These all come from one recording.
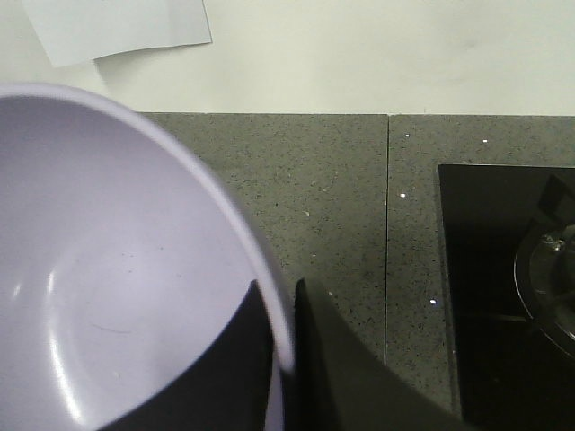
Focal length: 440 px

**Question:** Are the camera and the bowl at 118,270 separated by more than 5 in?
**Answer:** yes

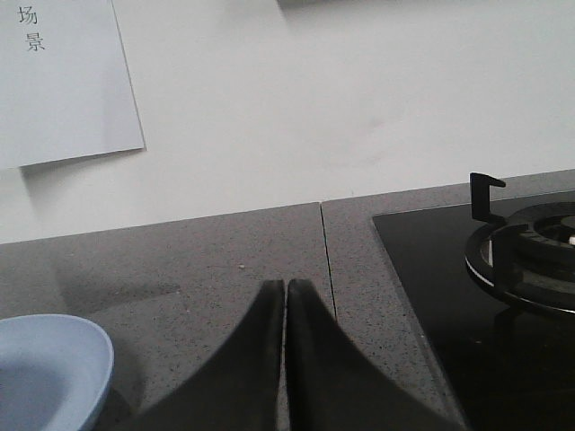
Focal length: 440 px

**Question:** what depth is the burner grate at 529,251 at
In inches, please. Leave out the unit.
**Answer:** 13.6

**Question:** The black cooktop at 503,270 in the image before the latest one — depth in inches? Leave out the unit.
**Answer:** 17.1

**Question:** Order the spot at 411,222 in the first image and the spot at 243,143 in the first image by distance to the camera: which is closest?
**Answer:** spot at 411,222 in the first image

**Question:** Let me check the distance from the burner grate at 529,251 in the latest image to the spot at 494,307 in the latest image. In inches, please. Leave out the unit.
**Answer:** 2.2

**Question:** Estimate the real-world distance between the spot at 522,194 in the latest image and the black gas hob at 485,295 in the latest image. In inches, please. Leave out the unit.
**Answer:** 10.4

